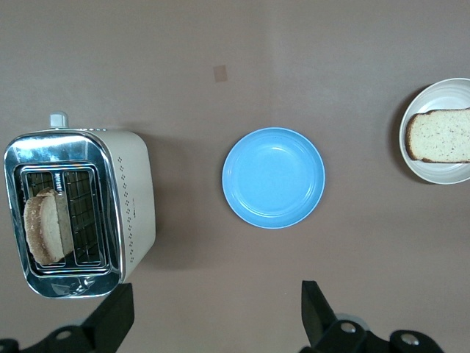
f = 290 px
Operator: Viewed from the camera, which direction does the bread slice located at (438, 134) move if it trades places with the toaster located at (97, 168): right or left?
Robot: left
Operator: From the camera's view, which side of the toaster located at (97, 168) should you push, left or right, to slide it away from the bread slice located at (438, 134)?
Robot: right
